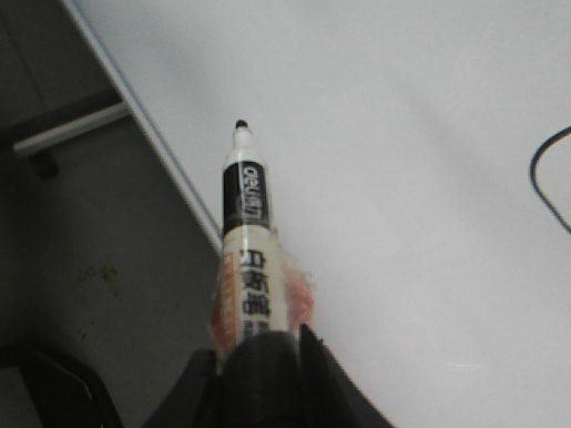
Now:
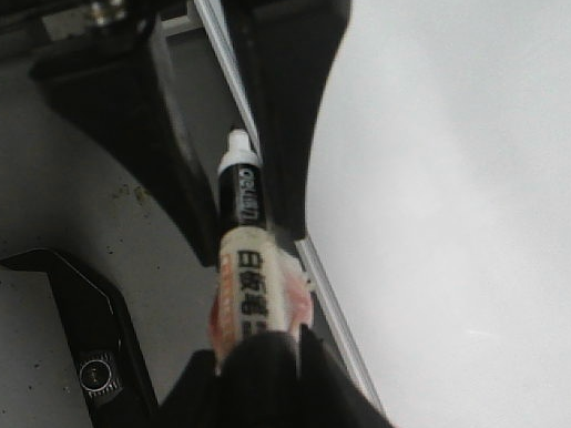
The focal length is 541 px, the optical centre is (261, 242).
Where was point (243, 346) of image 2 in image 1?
on the gripper
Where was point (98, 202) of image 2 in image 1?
[65, 287]
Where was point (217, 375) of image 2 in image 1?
on the gripper
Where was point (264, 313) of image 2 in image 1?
moved
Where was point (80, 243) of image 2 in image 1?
[51, 331]
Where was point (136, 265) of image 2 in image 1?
[111, 345]
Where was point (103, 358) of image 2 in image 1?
out of view
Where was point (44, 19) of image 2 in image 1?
moved
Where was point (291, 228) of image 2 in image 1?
moved
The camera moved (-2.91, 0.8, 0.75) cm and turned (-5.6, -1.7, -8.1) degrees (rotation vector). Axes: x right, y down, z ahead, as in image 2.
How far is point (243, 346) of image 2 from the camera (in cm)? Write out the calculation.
Same point in image 1: it moves with the camera, so can't triangulate
Depth by eye: about 10.6 cm
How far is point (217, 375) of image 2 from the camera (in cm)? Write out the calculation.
Same point in image 1: it moves with the camera, so can't triangulate
Depth by eye: about 9.8 cm
